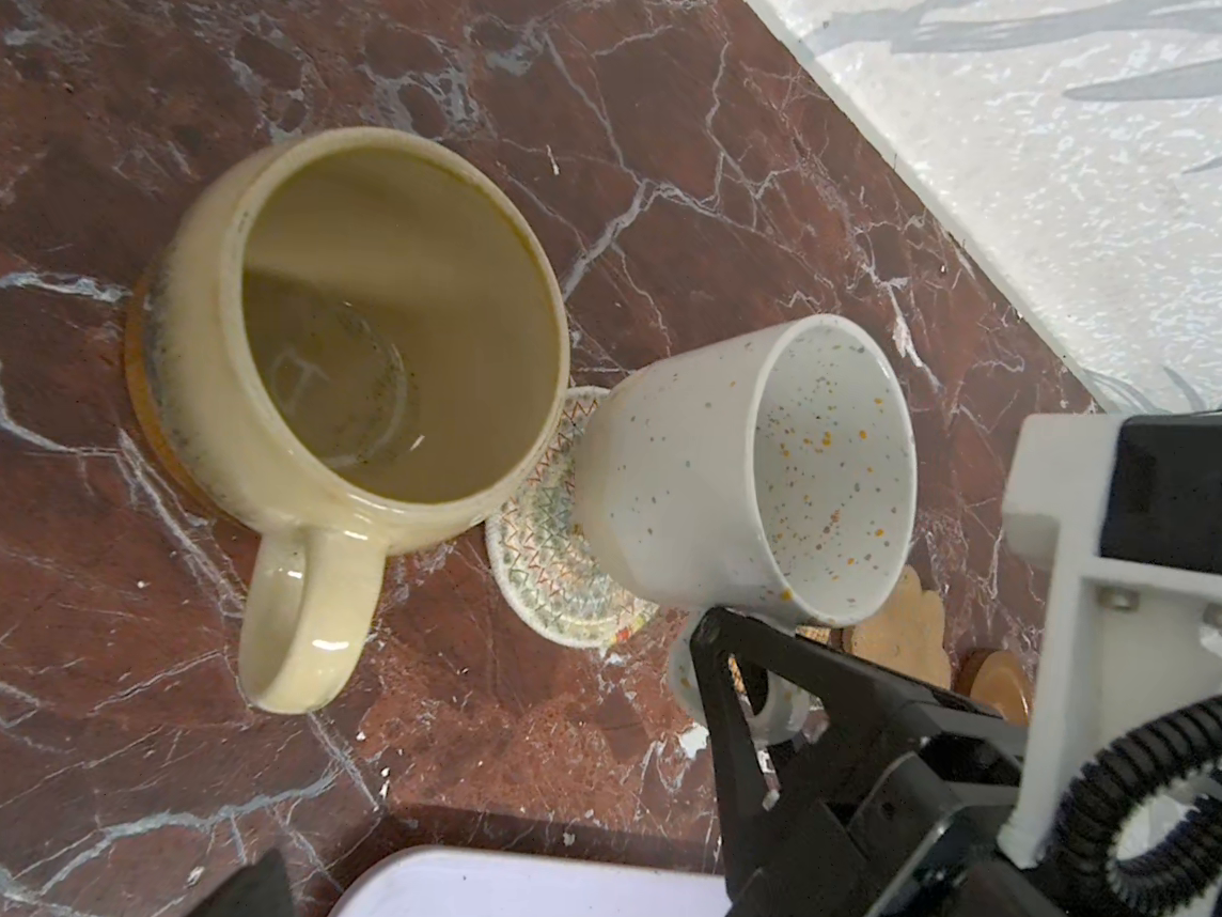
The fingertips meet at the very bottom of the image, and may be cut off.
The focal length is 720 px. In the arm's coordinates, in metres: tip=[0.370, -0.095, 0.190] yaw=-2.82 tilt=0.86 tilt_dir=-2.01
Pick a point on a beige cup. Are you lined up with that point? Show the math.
Beige cup: at (344, 324)
Going straight down, the gripper lands at: (266, 717)
Offset right in the image ~ 0.015 m
Offset up in the image ~ 0.122 m
Image right, in the arm's axes = (cos(yaw), sin(yaw)) = (cos(-2.82), sin(-2.82)) = (-0.949, -0.316)
Image up, in the arm's axes = (-sin(yaw), cos(yaw)) = (0.316, -0.949)
Move = offset right * image right + offset up * image up = 0.015 * (-0.949, -0.316) + 0.122 * (0.316, -0.949) = (0.024, -0.121) m
Goal = tip + move = (0.370, -0.095) + (0.024, -0.121) = (0.394, -0.216) m
Distance to move = sqrt(0.024**2 + (-0.121)**2) = 0.123 m
Lined up (within 0.02 m)? 0.123 >= 0.02, so no
